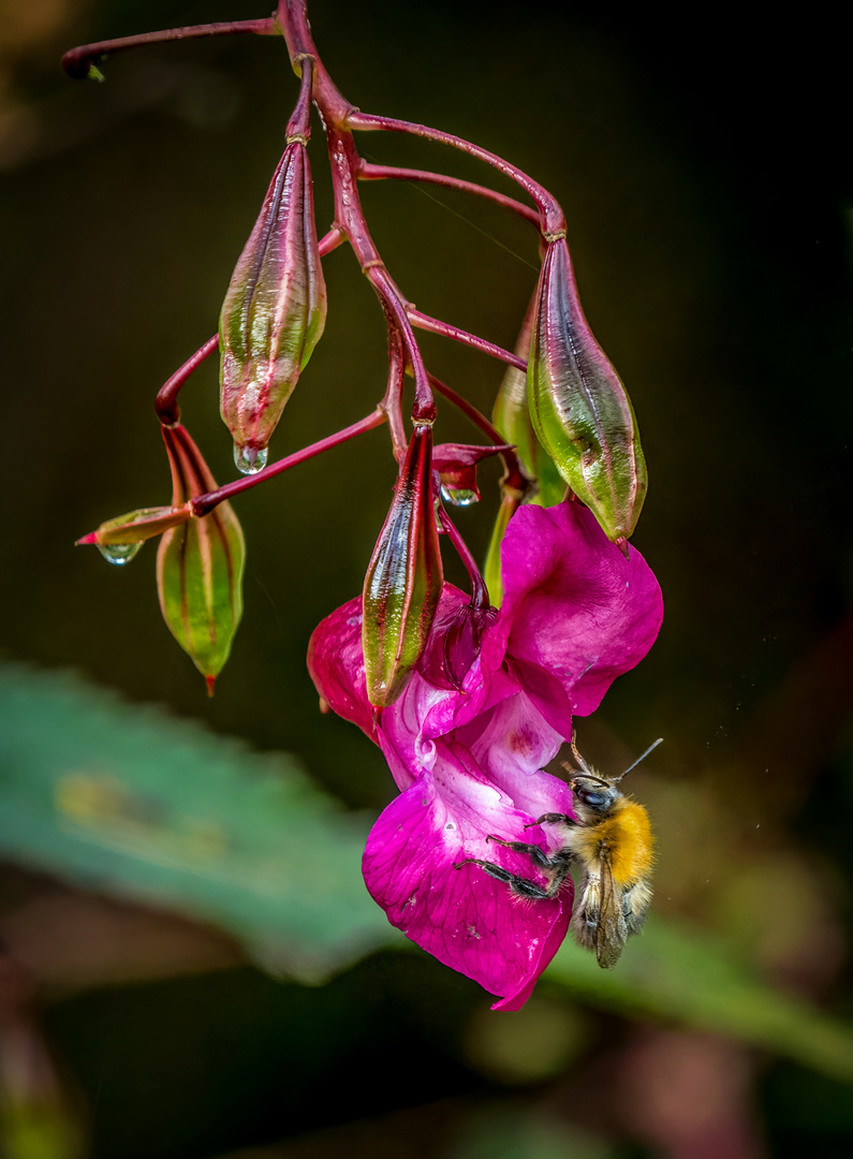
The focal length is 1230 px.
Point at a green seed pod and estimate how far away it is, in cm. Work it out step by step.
Location: (270, 312)
Endpoints: (243, 469), (300, 138)
Size in the image = √((300 − 243)² + (469 − 138)²) = 336 px
True size ≈ 1.9 cm
Distance = focal length × true size / size in the image = 1230 × 1.9 / 336 = 7.0 cm
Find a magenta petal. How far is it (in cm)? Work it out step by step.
Location: (467, 890)
Endpoints: (414, 783), (525, 997)
Size in the image = √((525 − 414)² + (997 − 783)²) = 241 px
True size ≈ 1.4 cm
Distance = focal length × true size / size in the image = 1230 × 1.4 / 241 = 7.1 cm
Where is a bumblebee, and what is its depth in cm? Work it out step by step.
Location: (599, 857)
Endpoints: (574, 747), (604, 969)
Size in the image = √((604 − 574)² + (969 − 747)²) = 224 px
True size ≈ 1.6 cm
Distance = focal length × true size / size in the image = 1230 × 1.6 / 224 = 8.8 cm
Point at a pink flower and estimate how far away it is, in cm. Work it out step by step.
Location: (493, 739)
Endpoints: (430, 952), (565, 503)
Size in the image = √((565 − 430)² + (952 − 503)²) = 469 px
True size ≈ 2.8 cm
Distance = focal length × true size / size in the image = 1230 × 2.8 / 469 = 7.3 cm
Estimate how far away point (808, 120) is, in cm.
11.7
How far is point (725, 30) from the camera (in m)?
0.114
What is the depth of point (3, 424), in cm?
11.1
